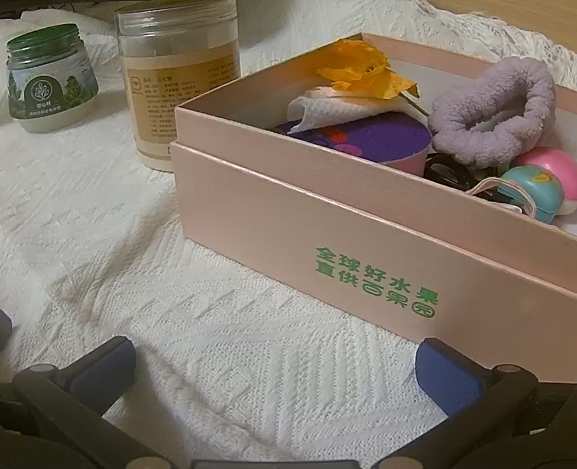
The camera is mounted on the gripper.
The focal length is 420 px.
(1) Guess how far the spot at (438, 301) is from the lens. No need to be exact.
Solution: The depth is 0.14m.
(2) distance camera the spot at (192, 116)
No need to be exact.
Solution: It's about 0.17m away.
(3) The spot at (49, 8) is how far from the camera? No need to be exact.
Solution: About 0.52m.
